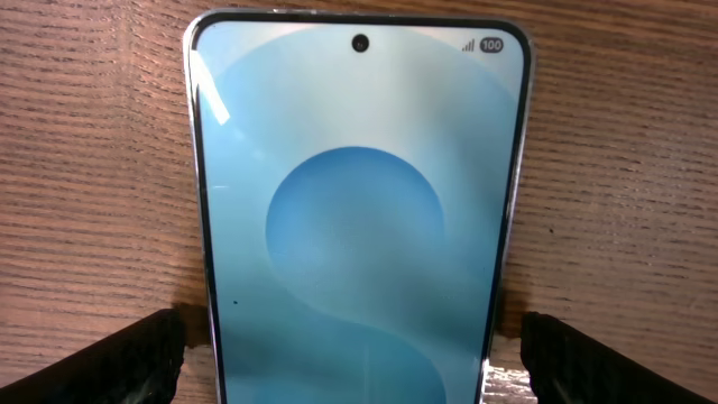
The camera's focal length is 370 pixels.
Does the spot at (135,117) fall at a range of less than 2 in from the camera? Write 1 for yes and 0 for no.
0

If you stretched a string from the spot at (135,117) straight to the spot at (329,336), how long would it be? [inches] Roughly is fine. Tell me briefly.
Somewhere around 3 in.

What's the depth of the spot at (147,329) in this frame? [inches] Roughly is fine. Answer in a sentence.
Its depth is about 3 in.

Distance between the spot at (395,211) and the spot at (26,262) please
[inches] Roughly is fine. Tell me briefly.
Somewhere around 4 in.

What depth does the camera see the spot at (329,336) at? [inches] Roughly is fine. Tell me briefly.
Depth: 4 in.

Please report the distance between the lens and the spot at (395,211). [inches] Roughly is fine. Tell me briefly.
3 in, roughly.

